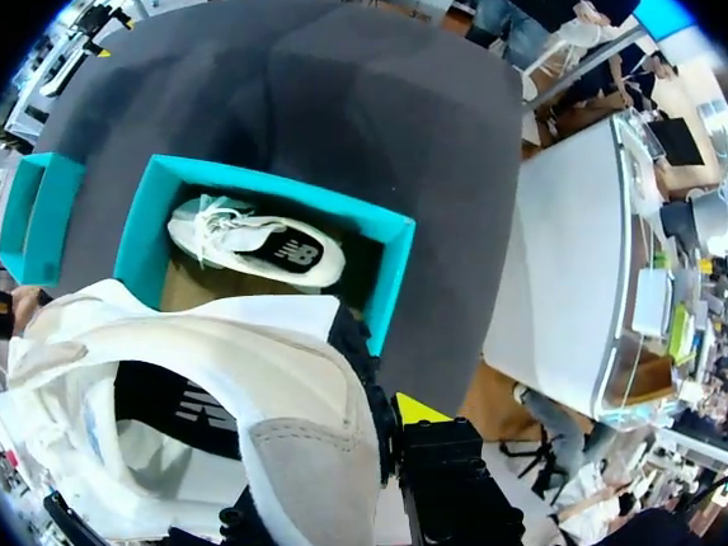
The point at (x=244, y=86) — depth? about 413 millimeters
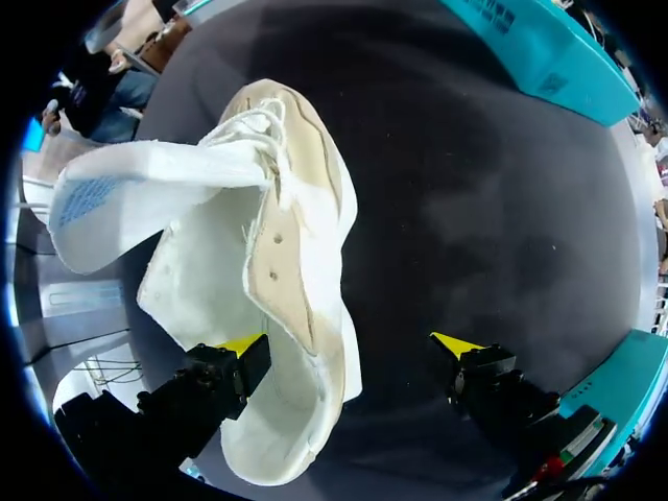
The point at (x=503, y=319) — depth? about 159 millimeters
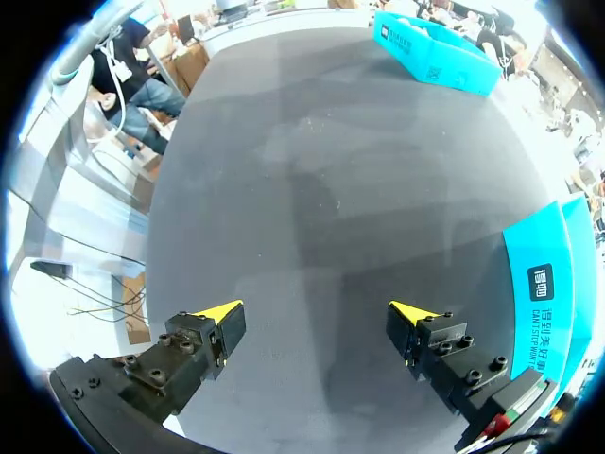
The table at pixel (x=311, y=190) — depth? about 279 millimeters
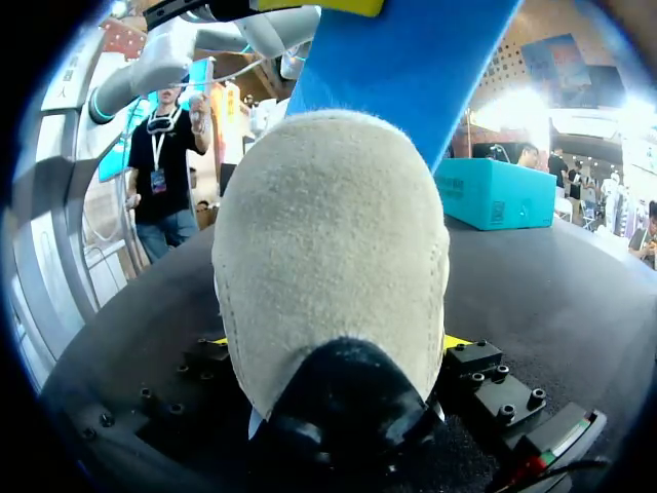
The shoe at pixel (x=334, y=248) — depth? about 50 millimeters
